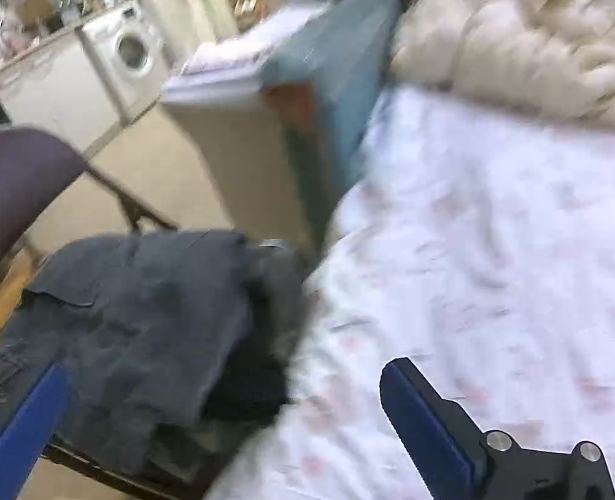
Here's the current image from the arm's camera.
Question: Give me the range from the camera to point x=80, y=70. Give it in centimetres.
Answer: 187.0 centimetres

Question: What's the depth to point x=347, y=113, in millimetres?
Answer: 485 millimetres

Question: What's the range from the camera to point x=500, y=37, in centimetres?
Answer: 57.9 centimetres

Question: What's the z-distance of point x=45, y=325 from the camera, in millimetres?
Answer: 307 millimetres

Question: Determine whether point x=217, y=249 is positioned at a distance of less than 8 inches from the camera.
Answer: No

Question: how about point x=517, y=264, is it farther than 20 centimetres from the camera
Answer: Yes

